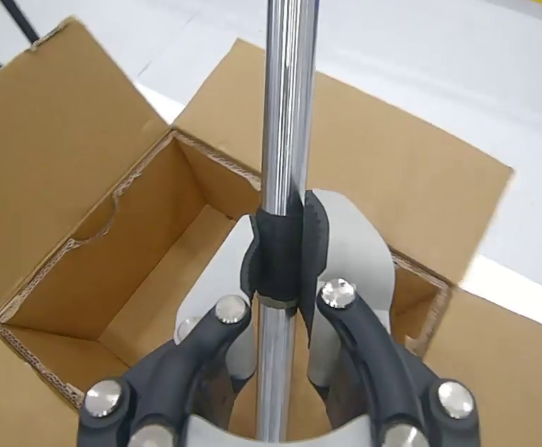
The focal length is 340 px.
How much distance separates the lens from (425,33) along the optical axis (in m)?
1.430

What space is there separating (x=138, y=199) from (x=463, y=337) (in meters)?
0.321

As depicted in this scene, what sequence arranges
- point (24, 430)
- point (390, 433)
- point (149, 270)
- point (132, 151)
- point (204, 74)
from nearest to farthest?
point (390, 433)
point (24, 430)
point (132, 151)
point (149, 270)
point (204, 74)

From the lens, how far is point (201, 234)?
18.47 inches

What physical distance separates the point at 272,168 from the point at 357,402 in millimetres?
84

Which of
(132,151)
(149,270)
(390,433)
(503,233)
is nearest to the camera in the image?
(390,433)

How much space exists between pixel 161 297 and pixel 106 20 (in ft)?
5.458

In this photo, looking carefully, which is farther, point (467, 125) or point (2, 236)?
point (467, 125)

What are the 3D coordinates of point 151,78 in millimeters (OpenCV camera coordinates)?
(-502, -581, 1415)

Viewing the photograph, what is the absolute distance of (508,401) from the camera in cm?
22.7

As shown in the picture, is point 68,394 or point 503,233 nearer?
point 68,394

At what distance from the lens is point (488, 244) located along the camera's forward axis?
1045mm

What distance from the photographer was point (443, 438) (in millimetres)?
62

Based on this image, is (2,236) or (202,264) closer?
(2,236)

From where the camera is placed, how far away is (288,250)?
139 millimetres

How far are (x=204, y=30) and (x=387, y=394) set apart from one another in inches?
68.20

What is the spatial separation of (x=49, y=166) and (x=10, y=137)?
1.39 inches

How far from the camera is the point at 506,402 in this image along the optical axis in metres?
0.227

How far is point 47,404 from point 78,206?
0.508 ft

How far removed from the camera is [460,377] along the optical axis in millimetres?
241

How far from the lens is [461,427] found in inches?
2.48

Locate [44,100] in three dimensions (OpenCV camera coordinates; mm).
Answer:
(-182, -96, 276)

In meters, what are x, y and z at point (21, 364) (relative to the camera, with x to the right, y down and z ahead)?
(-0.190, 0.109, 0.272)
